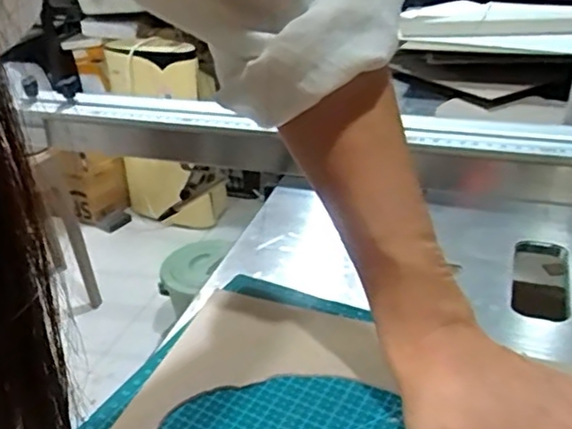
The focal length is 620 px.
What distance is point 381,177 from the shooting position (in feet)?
1.047

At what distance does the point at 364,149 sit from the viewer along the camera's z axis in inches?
12.63

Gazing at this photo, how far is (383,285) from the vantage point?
315 millimetres

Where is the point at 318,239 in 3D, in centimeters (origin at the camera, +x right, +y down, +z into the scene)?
(5.1, 4.8, 110.6)

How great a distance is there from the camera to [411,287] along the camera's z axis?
0.307 meters

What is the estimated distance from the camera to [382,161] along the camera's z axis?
0.322 meters

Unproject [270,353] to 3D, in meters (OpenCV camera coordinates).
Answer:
(-0.010, 0.082, 0.356)

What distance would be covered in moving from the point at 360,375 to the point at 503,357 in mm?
73

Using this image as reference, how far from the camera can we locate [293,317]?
15.12 inches

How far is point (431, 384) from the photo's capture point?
0.292m

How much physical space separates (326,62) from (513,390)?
0.558 ft

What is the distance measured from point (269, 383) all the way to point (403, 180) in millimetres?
128

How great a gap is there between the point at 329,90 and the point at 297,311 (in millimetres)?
147

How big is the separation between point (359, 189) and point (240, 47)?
91mm

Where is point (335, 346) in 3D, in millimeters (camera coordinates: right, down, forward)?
(27, 77, 360)

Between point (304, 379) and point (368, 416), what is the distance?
1.59 inches

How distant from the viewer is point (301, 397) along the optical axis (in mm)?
324

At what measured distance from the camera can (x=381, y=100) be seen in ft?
1.066
